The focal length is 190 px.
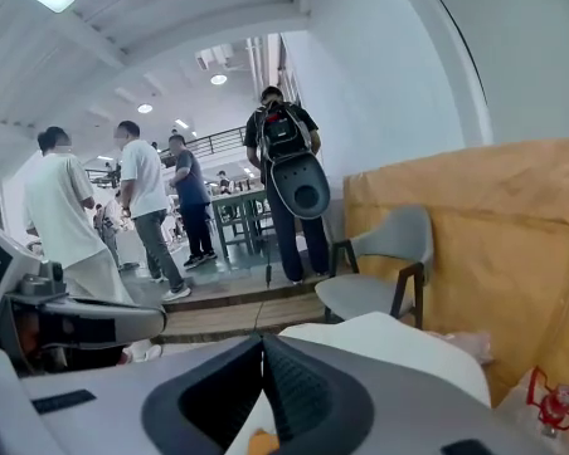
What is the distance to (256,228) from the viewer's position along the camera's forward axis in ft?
8.019

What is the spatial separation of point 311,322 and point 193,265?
1665 mm

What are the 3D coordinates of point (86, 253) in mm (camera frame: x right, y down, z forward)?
(-1049, 123, 686)

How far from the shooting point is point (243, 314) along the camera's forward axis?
1362 mm

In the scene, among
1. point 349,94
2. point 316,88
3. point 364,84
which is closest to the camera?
point 364,84

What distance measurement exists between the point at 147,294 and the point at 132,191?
3.666 feet

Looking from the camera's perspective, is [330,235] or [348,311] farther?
[330,235]

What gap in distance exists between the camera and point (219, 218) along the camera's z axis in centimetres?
224.5

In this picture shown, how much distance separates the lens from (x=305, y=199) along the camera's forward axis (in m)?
1.228

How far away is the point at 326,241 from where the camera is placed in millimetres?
1575

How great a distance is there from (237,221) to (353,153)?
4.932ft

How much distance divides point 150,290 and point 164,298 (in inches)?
14.77

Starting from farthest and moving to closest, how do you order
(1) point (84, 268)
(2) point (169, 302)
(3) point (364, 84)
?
1. (2) point (169, 302)
2. (3) point (364, 84)
3. (1) point (84, 268)

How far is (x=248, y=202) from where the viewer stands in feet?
7.591

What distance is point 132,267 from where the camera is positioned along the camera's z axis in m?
2.603

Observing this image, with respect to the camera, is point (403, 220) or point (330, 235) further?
point (330, 235)

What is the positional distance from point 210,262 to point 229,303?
93.4cm

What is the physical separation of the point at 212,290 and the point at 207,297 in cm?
9.9

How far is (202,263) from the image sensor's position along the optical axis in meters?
2.279

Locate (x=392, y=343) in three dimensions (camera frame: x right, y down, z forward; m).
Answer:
(0.276, 0.282, 0.399)

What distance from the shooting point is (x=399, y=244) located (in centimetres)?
86.6

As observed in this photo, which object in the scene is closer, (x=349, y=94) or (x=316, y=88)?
(x=349, y=94)

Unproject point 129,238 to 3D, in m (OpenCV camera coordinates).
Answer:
(-2.527, 0.144, 2.489)
